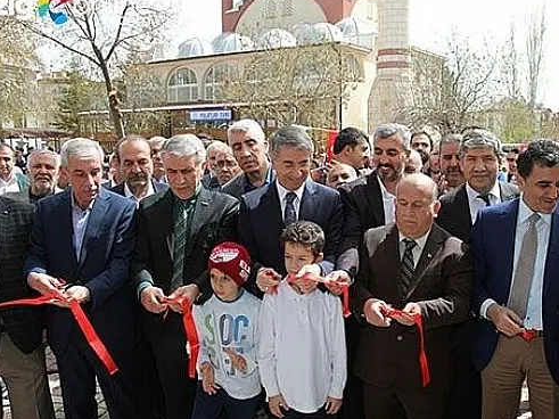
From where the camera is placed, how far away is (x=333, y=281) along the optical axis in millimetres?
3512

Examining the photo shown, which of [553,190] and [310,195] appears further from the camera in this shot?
[310,195]

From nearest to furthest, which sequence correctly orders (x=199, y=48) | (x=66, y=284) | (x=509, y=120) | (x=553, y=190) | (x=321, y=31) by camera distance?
(x=553, y=190), (x=66, y=284), (x=509, y=120), (x=321, y=31), (x=199, y=48)

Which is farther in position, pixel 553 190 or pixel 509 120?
pixel 509 120

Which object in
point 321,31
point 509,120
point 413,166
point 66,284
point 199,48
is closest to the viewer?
point 66,284

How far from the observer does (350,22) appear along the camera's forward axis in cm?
5953

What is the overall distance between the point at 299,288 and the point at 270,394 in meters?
0.67

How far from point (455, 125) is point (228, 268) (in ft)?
101

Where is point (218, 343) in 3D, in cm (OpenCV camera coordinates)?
(-38, 82, 389)

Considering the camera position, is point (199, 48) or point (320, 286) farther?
point (199, 48)

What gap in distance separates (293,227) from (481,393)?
195cm

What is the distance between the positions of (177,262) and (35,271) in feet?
2.80

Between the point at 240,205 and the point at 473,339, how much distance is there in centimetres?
174

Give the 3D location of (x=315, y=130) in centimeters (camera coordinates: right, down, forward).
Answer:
(155, -334, 2642)

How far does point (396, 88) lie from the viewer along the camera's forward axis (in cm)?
4691

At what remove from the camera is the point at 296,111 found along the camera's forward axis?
120 feet

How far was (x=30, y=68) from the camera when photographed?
21705mm

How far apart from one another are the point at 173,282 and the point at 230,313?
488 mm

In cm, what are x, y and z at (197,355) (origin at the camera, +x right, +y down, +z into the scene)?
(-50, 91, 392)

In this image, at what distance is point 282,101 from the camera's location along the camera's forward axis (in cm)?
3672

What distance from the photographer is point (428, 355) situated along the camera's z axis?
11.9 feet

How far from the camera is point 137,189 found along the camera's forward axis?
207 inches

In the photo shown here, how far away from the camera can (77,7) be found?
755 inches
